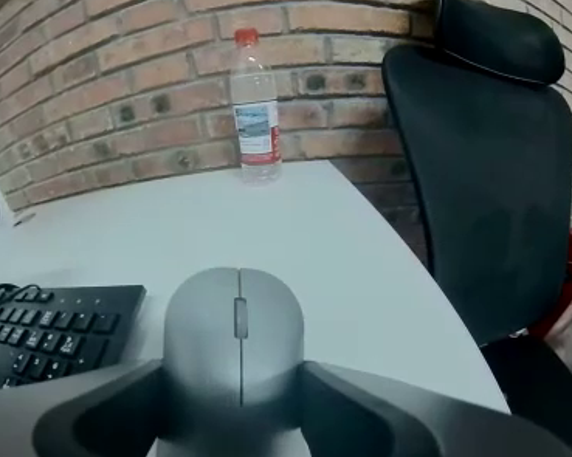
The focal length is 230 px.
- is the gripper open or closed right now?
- partly open, around a mouse
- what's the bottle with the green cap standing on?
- the cap is red, and it's on a white desk
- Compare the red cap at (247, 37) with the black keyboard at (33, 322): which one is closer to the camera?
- The black keyboard.
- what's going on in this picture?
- a gripper is at a grey computer mouse over a white desk, with a black keyboard, a clear plastic bottle, a black chair and a brick wall around it.
